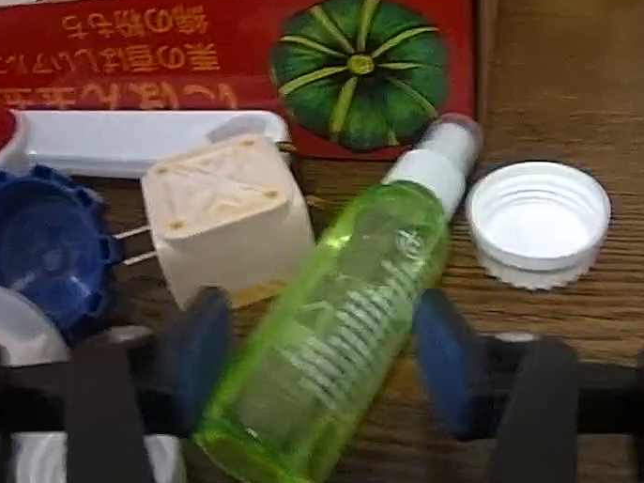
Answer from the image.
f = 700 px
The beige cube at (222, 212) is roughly 4.3 centimeters across.
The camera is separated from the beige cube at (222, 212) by 19.0 centimeters.
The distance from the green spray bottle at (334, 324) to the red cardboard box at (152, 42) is 12.9 centimeters.
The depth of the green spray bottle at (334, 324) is 16.0 centimeters.
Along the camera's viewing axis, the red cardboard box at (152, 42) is 24.1 centimeters out.
